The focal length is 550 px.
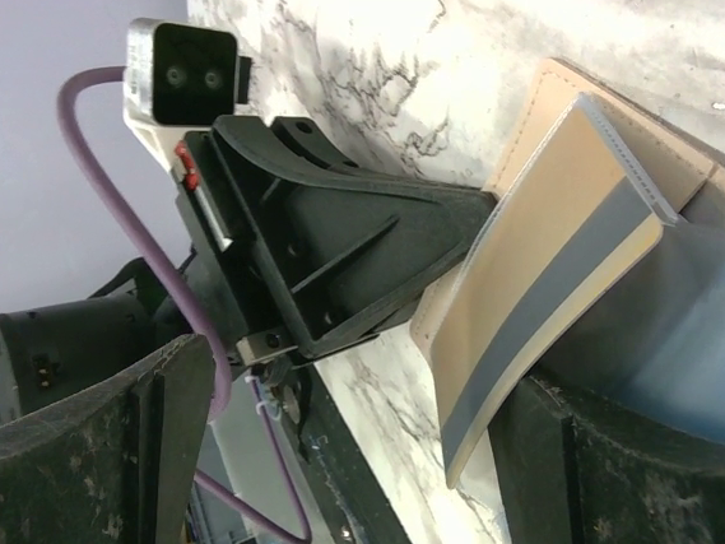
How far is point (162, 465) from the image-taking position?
4.37 inches

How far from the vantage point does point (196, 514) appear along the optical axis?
6.747ft

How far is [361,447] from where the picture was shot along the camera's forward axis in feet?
1.09

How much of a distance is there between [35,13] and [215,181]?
431 mm

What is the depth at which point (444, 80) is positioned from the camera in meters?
0.19

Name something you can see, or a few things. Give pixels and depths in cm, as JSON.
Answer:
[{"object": "card holder", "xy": [551, 100], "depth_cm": 14.7}, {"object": "yellowish credit card", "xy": [533, 273], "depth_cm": 12.7}]

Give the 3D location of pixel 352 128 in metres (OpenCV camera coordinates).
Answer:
(-0.005, -0.067, 0.258)

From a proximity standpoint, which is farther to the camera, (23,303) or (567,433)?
(23,303)

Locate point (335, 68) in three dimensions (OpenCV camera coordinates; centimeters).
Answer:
(-1.3, -9.6, 26.0)

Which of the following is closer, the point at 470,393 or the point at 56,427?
the point at 56,427

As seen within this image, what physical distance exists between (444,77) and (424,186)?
0.138ft

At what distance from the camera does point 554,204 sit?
0.423 ft

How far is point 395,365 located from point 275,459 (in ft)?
1.01

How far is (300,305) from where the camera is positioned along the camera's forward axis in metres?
0.20

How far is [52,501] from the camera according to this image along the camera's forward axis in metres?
0.07

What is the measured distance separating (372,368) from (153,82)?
0.563 ft

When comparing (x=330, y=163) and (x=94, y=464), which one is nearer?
(x=94, y=464)

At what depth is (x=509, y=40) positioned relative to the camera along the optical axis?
0.518 feet
